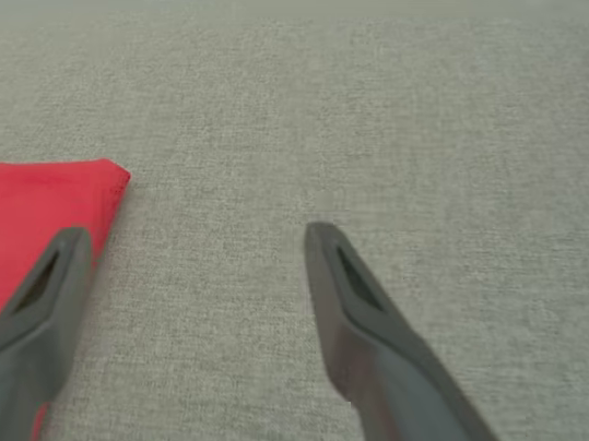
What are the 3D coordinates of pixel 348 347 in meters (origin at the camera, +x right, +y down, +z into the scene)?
(0.008, 0.020, 0.089)

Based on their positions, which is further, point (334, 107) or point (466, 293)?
point (334, 107)

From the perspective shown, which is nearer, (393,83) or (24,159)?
(24,159)

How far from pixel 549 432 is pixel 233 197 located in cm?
13.4

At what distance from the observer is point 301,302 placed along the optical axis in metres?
0.20

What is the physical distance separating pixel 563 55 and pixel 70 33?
0.30 meters

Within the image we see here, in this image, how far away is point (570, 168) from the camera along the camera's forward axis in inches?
9.53

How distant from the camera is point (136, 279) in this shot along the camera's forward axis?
0.676 feet

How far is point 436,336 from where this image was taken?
193 millimetres

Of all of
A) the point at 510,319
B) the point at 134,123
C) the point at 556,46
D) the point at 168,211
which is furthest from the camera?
the point at 556,46

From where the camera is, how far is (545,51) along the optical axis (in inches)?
11.89

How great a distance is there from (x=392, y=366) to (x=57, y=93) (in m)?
0.28

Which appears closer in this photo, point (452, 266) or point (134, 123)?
point (452, 266)

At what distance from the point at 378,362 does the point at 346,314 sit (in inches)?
0.40

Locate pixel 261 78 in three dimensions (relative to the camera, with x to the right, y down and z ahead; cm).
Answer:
(-1.8, -7.7, 29.3)

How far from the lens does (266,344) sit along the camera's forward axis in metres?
0.19

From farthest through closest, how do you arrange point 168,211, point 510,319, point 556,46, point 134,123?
point 556,46
point 134,123
point 168,211
point 510,319

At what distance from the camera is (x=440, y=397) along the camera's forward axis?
3.01 inches

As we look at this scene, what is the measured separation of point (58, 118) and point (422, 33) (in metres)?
0.21

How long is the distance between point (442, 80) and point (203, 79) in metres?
0.12

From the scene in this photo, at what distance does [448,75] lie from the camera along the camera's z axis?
28.8 cm

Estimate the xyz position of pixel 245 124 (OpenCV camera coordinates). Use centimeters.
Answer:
(-2.4, -4.7, 26.6)

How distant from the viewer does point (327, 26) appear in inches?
13.13
